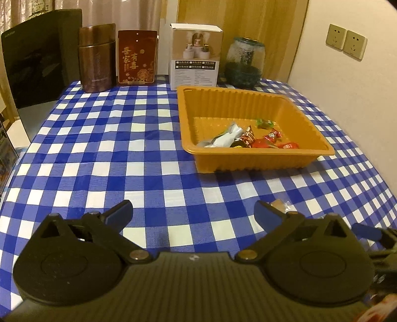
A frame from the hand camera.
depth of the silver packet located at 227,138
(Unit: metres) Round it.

The silver packet located at 227,138 sits about 0.32 m away.

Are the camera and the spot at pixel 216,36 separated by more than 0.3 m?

Yes.

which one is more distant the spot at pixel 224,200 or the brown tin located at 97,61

That would be the brown tin located at 97,61.

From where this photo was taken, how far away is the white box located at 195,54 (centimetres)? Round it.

Roughly 44 cm from the viewpoint.

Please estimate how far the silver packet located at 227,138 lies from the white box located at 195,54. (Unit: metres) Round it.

roughly 0.27 m

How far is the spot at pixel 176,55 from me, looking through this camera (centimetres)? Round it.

It's roughly 43 cm from the lens.

